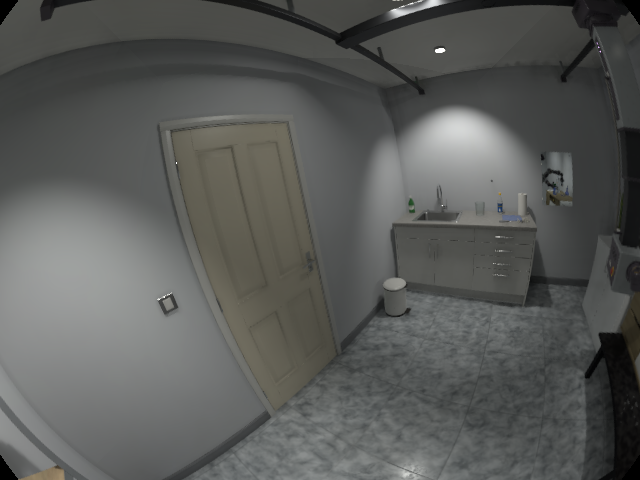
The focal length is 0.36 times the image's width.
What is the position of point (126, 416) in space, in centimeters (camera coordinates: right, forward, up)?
(-103.1, 66.2, -94.1)

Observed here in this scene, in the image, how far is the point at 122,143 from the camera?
28.19 inches

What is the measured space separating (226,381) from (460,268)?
2.399 m

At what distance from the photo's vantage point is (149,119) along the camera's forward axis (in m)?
0.793

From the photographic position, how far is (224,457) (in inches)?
40.36

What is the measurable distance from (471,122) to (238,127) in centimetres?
246.2

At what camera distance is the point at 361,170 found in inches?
83.48

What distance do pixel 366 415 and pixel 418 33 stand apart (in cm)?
283.6

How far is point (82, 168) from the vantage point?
1.921 ft

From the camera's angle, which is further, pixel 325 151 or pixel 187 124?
pixel 325 151

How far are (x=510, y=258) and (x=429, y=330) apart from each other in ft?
3.637

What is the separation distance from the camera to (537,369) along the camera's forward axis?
105.4cm

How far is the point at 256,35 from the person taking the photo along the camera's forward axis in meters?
1.018

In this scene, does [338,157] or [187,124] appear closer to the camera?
[187,124]

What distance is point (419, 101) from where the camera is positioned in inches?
91.54

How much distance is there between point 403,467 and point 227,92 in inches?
96.33

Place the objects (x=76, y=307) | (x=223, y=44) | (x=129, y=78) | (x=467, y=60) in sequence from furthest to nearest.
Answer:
1. (x=467, y=60)
2. (x=223, y=44)
3. (x=129, y=78)
4. (x=76, y=307)

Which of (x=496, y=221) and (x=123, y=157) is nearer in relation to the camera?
(x=123, y=157)

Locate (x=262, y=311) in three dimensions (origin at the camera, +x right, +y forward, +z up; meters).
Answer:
(-0.359, 1.372, -0.446)

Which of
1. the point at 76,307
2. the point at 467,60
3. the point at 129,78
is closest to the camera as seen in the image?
the point at 76,307

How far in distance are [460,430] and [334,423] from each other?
88.0 centimetres

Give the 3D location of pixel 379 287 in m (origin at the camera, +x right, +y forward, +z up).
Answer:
(0.666, 2.505, -0.531)

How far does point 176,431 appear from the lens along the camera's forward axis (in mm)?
863
